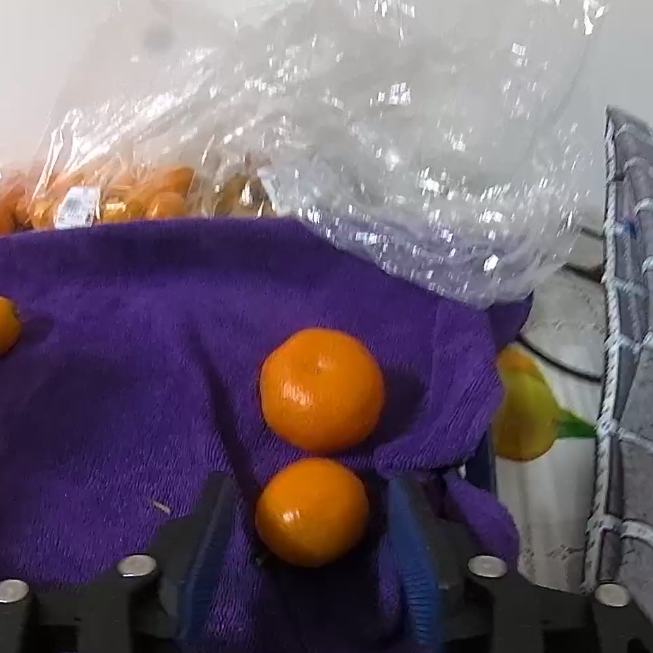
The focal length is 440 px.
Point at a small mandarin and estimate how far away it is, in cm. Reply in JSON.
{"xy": [312, 512], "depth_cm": 11.3}
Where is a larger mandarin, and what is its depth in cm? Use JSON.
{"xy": [321, 388], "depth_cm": 13.5}
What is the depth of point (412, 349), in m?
0.181
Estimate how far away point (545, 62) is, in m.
0.131
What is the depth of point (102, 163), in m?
0.299
